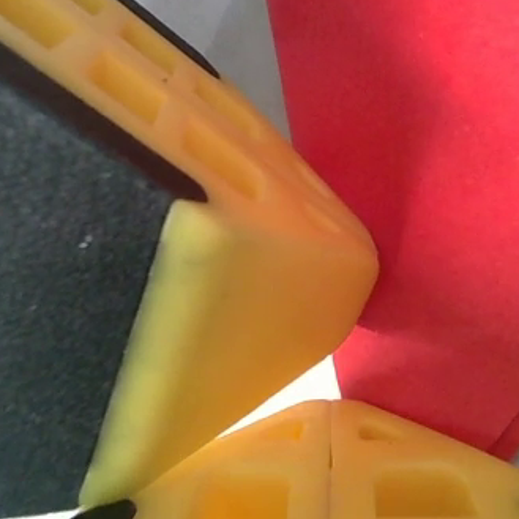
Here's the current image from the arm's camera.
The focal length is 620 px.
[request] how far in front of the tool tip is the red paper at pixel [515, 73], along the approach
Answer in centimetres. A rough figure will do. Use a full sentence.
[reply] Measured along the approach axis, the fingertips are short of the red paper at pixel [515, 73] by 1 cm.
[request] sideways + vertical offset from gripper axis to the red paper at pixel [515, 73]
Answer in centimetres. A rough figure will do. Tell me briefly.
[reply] Go 2 cm right and 5 cm up.
